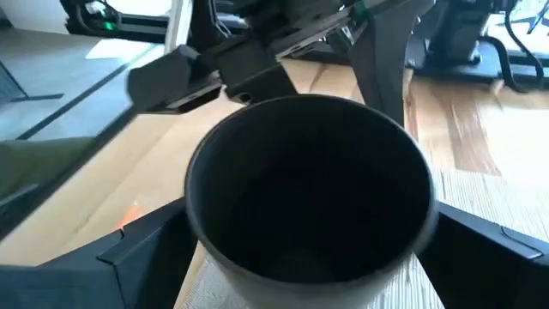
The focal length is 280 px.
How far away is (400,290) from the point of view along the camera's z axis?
185mm

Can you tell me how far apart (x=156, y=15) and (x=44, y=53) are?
2227 mm

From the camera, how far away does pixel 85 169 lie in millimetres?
273

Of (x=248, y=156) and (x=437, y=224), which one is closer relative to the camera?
(x=437, y=224)

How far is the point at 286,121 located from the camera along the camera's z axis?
11.3cm

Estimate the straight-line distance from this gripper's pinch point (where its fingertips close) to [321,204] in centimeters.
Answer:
3.0

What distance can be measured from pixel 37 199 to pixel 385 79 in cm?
29.7

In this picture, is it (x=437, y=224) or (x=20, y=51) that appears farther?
(x=20, y=51)

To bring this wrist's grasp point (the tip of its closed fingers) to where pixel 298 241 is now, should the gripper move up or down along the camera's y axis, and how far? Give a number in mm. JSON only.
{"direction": "down", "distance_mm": 28}

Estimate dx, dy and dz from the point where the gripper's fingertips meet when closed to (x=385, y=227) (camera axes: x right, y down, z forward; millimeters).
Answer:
(32, 10, 1)

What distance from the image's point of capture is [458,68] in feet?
1.198

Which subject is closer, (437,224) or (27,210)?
(437,224)

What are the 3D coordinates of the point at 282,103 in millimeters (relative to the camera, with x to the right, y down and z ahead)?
(2, -20, 108)

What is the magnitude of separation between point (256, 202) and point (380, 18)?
10.0 centimetres

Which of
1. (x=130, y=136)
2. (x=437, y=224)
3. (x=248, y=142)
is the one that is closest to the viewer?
(x=437, y=224)

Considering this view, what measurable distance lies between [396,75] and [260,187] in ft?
0.280

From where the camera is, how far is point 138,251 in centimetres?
6.5

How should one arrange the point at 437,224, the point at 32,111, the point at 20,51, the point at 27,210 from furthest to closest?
the point at 20,51 > the point at 32,111 > the point at 27,210 > the point at 437,224

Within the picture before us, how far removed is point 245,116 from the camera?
10.4cm

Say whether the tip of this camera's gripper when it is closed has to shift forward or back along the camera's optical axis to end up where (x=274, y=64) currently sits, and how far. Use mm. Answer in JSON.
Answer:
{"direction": "forward", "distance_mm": 21}

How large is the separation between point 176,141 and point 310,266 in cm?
21.1

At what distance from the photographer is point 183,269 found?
89mm

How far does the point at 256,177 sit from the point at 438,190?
0.637 feet

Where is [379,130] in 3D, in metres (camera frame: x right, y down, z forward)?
(0.037, -0.010, 0.102)

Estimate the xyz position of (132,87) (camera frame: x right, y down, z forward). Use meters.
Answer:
(-0.068, -0.032, 0.128)

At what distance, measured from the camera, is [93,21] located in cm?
47.2

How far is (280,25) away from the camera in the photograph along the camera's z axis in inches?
5.29
